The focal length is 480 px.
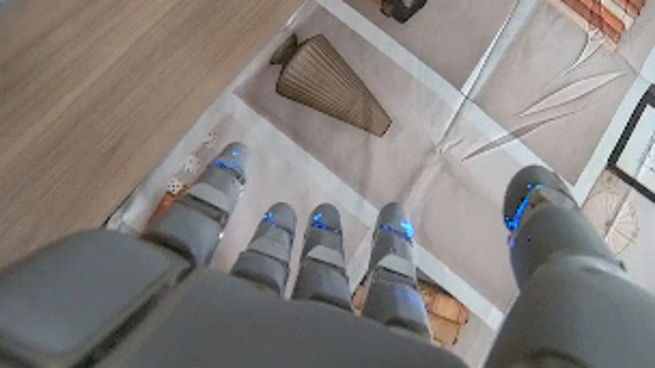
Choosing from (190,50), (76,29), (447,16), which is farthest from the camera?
(447,16)

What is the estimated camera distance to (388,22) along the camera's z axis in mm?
507

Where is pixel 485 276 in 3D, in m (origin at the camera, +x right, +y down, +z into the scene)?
(0.158, 0.085, 0.466)

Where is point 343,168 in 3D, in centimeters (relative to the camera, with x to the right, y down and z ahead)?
(1.7, -1.3, 47.1)

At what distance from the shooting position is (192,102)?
16.79 inches

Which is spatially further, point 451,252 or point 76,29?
point 451,252

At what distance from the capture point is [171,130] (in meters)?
0.425

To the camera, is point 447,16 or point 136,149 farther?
point 447,16

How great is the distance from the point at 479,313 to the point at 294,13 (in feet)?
1.098

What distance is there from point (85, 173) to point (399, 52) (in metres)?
0.314

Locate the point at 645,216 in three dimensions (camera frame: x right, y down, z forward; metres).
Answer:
(0.341, 0.032, 0.493)

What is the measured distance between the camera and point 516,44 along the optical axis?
1.692 ft

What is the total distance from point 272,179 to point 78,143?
0.180 m

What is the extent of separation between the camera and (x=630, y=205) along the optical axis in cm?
49.3

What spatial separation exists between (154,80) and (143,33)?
52 mm

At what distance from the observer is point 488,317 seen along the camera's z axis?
0.459m

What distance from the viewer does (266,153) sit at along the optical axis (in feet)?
1.530

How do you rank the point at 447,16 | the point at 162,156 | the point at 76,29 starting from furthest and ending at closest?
the point at 447,16 → the point at 162,156 → the point at 76,29

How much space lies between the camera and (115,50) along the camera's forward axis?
289 millimetres

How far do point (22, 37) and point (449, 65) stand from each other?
389 mm

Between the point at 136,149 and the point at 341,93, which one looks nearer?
the point at 136,149

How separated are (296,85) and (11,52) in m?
0.282

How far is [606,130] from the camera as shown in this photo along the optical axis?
506 millimetres
